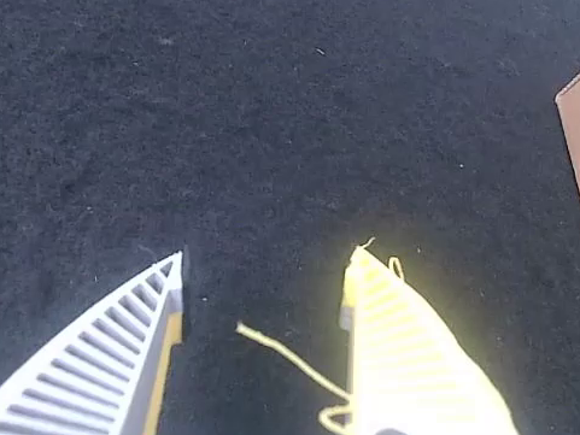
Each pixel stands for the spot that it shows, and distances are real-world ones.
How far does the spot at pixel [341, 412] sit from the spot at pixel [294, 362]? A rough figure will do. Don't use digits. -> Twenty millimetres
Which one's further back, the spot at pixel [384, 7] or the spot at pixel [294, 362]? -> The spot at pixel [384, 7]
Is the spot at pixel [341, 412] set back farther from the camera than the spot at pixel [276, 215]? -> Nope
